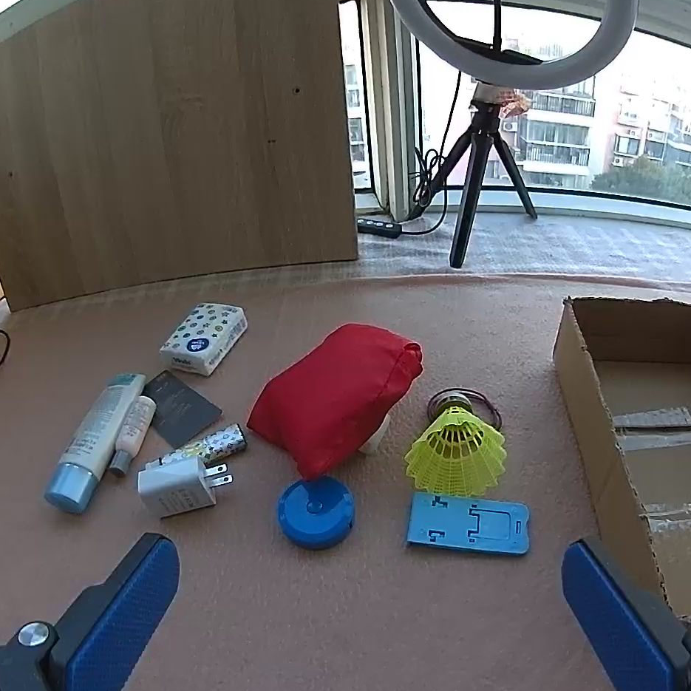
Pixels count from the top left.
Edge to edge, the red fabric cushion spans 4.5 inches.
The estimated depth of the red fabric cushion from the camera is 11.7 inches.
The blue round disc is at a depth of 11.3 inches.
